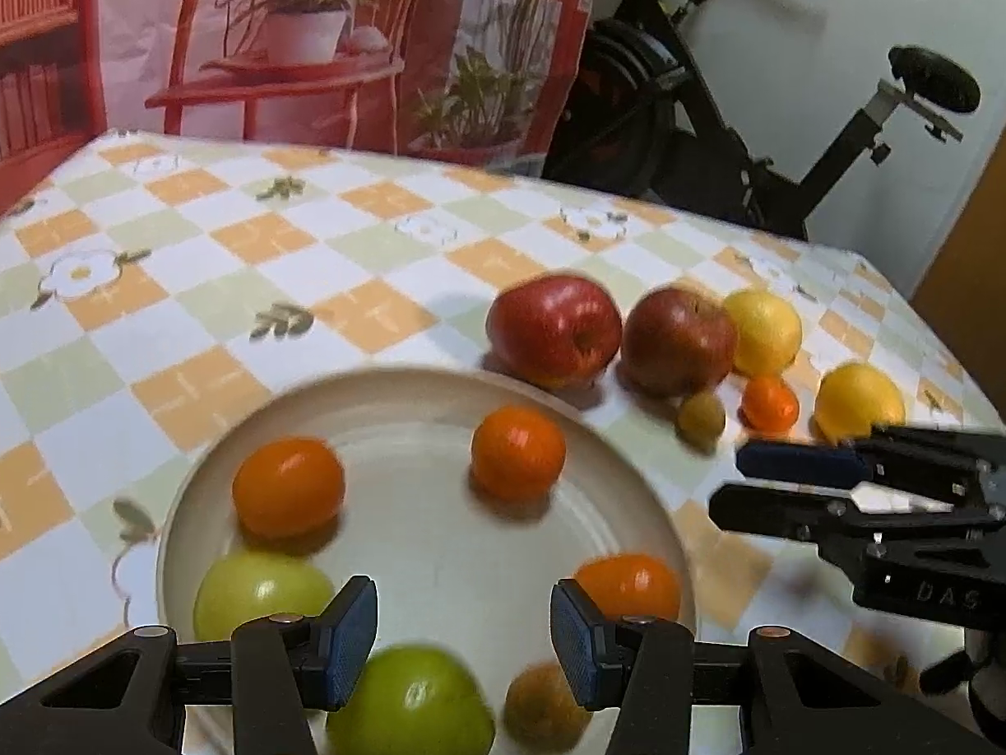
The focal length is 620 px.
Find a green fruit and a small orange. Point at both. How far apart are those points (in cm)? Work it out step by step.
Green fruit: pixel (247, 586), depth ~ 16.6 cm
Small orange: pixel (288, 489), depth ~ 21.2 cm
Difference in the image plane ~ 2.5 cm
Depth difference = 21.2 - 16.6 = 4.6 cm
Distance = sqrt(difference in the image plane**2 + depth difference**2) = sqrt(2.5**2 + 4.6**2) = 5.2 cm
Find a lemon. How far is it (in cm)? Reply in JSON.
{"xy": [854, 400], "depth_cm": 31.6}
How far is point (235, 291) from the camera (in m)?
0.335
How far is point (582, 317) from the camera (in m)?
0.290
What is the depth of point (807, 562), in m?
0.279
